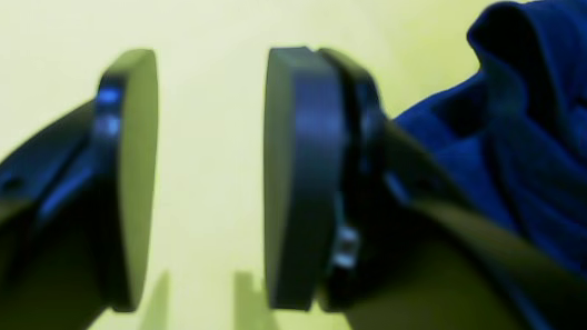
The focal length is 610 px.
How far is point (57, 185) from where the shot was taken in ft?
0.269

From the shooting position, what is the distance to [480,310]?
0.227 feet

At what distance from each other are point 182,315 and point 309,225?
12.0 cm

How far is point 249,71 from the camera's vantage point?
22.5 centimetres

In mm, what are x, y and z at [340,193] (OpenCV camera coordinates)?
(7, 4, 92)

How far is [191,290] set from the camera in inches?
7.97

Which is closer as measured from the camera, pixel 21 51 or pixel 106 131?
pixel 106 131

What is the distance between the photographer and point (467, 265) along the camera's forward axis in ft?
0.234

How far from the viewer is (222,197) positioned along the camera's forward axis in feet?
0.694

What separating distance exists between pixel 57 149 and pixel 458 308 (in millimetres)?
59

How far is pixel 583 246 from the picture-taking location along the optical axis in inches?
7.06

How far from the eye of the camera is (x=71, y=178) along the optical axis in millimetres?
83

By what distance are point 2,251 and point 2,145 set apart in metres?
0.160

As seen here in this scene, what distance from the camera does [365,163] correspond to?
9.1 cm

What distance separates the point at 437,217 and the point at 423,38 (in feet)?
0.541

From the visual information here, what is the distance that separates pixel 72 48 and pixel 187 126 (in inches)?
2.19

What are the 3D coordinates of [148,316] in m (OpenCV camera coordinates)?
(-0.049, 0.050, 0.199)

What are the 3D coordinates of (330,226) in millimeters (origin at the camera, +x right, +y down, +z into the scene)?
(5, 9, 94)

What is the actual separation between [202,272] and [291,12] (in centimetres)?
10.4
